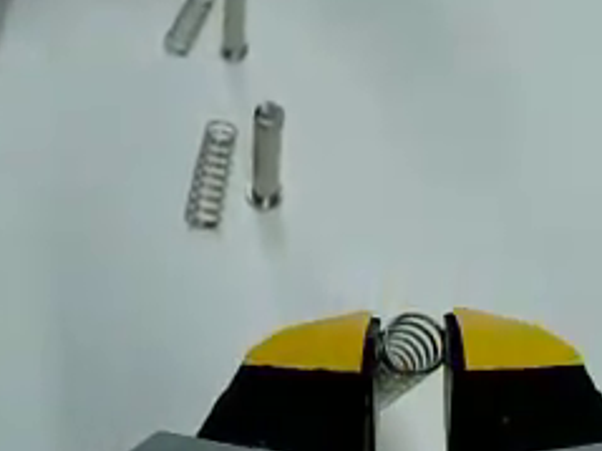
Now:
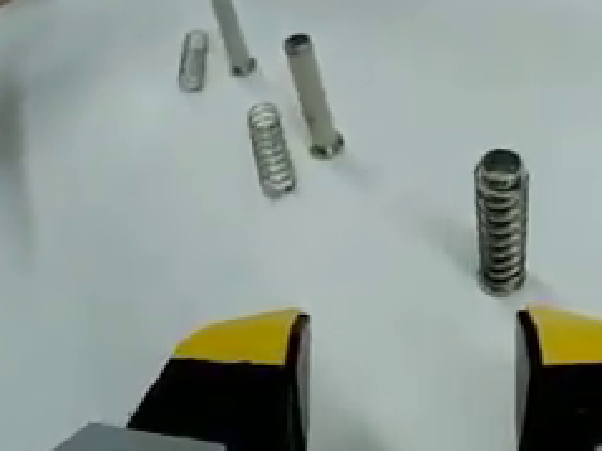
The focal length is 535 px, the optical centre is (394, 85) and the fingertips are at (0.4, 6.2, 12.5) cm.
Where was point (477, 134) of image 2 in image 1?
[410, 256]
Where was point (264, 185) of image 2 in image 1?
[190, 209]
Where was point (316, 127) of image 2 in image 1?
[260, 174]
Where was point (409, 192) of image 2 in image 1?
[320, 278]
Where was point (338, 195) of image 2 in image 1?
[254, 253]
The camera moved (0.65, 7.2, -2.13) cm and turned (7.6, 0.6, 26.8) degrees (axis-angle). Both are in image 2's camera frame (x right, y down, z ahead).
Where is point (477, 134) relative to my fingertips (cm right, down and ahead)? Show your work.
Same point in image 1: (410, 256)
Lens distortion: small
Corrected for the turn = (410, 256) rotated by (-7.6, -0.6, -26.8) degrees = (501, 309)
Disparity in y = 309 − 134 = 175 px
Pixels from centre = 309 − 85 = 224 px
Depth = (focal length × move down − pixels from centre × move ahead) / disparity = (535 × 7.2 − 224 × (-2.13)) / 175 = (3852 − (-477.12)) / 175 = 4329.12 / 175 = 24.7 cm
Right of the camera = (x − centre x) × depth / focal length = (477 − 394) × 24.7 / 535 = 3.8 cm
Down from the camera = (y − centre y) × depth / focal length = (134 − 85) × 24.7 / 535 = 2.3 cm
From the fingertips = (right, down, depth) − fingertips = (3.8, 2.3, 24.7) − (0.4, 6.2, 12.5) = (3.4, -3.9, 12.2) cm
Would closing now pinch that exact spot? no
